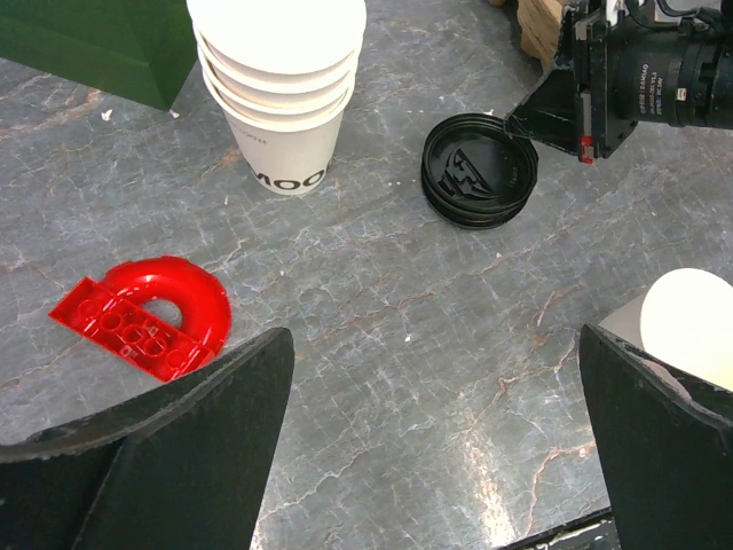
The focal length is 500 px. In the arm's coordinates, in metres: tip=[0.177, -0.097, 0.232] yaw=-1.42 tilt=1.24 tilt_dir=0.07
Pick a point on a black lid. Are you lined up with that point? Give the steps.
Black lid: pixel (478, 160)
Where the gripper would land if lowered vertically: (366, 406)
Offset right in the picture ≈ 0.080 m
Offset up in the picture ≈ 0.193 m
Picture right, in the arm's axes = (cos(yaw), sin(yaw)) = (cos(-1.42), sin(-1.42)) = (0.150, -0.989)
Picture up, in the arm's axes = (-sin(yaw), cos(yaw)) = (0.989, 0.150)
Move = offset right * picture right + offset up * picture up = 0.080 * (0.150, -0.989) + 0.193 * (0.989, 0.150) = (0.203, -0.050) m
New position = tip + move = (0.177, -0.097) + (0.203, -0.050) = (0.380, -0.147) m
Length of the move = sqrt(0.203^2 + (-0.050)^2) = 0.209 m
Lined up (within 0.02 m)? 0.209 >= 0.02, so no
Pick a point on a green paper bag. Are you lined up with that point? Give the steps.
Green paper bag: pixel (113, 45)
Where the gripper would land if lowered vertically: (366, 406)
Offset right in the picture ≈ -0.186 m
Offset up in the picture ≈ 0.229 m
Picture right, in the arm's axes = (cos(yaw), sin(yaw)) = (cos(-1.42), sin(-1.42)) = (0.150, -0.989)
Picture up, in the arm's axes = (-sin(yaw), cos(yaw)) = (0.989, 0.150)
Move = offset right * picture right + offset up * picture up = -0.186 * (0.150, -0.989) + 0.229 * (0.989, 0.150) = (0.199, 0.218) m
New position = tip + move = (0.177, -0.097) + (0.199, 0.218) = (0.376, 0.121) m
Length of the move = sqrt(0.199^2 + 0.218^2) = 0.295 m
Lined up (within 0.02 m)? 0.295 >= 0.02, so no
